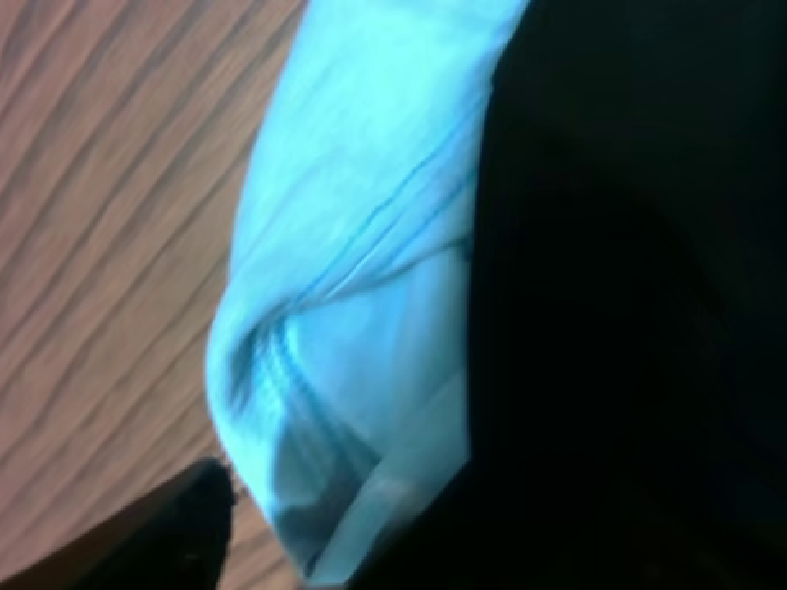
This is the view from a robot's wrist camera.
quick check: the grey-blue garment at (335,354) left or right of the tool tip Left
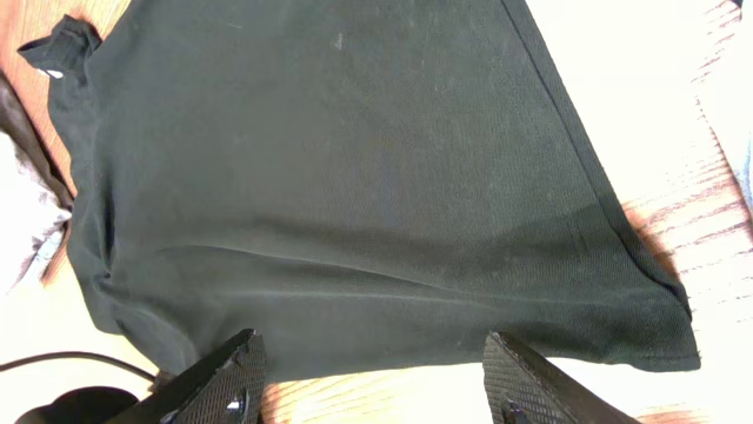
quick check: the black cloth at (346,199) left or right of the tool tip Left
